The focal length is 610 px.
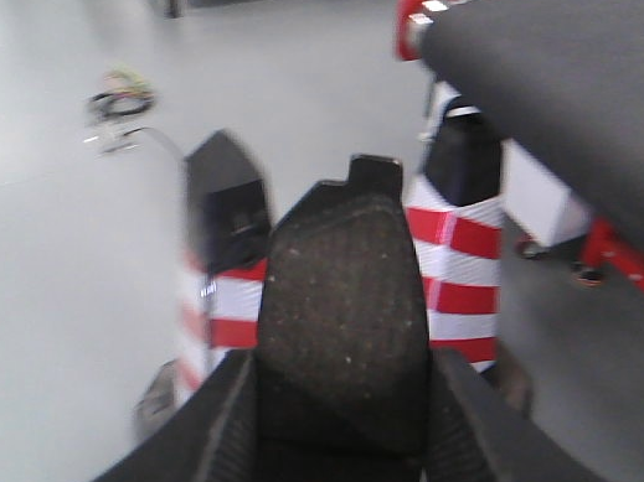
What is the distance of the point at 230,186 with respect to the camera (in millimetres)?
768

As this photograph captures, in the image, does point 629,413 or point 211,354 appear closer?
point 211,354

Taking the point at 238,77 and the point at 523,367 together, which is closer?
the point at 523,367

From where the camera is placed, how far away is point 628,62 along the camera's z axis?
0.68m

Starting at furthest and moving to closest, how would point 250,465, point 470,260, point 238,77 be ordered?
point 238,77
point 470,260
point 250,465

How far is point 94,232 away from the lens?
63.81 inches

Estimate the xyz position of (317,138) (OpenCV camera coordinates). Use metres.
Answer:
(-0.015, -0.329, 1.957)

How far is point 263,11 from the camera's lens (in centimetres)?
265.6

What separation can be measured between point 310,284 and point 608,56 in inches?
27.57

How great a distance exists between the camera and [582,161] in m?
0.65

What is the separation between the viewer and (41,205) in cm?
170.0

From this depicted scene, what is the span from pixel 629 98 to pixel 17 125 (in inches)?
73.95

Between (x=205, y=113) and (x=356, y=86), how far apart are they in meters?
0.55

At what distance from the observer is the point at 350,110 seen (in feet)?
6.81

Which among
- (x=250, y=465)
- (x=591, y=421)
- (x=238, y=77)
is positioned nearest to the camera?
(x=250, y=465)

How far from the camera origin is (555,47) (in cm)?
73.1

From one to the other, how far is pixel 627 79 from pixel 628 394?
831 mm

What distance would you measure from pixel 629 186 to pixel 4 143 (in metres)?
1.85

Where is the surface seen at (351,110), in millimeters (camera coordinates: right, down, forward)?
(102, -443, 2076)

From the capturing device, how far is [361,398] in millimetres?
123

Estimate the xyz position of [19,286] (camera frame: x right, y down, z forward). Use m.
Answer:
(-0.711, 0.108, 1.477)

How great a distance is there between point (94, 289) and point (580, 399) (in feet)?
3.64

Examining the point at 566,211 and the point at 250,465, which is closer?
the point at 250,465
